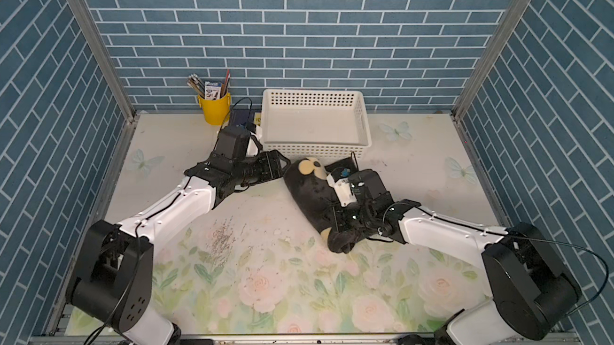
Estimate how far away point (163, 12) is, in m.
0.98
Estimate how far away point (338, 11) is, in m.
0.98
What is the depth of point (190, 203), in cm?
57.0
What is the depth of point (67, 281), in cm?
90.3
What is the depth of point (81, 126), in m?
0.97
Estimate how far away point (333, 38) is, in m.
1.04
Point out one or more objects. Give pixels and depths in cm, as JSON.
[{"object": "white blue pencil box", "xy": [213, 90], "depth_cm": 107.1}, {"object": "bundle of pencils", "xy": [193, 80], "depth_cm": 107.4}, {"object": "red pencil", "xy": [228, 75], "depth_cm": 112.9}]
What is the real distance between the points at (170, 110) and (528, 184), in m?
1.14
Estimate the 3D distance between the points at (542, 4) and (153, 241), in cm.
105.1
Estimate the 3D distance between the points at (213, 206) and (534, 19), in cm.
94.8
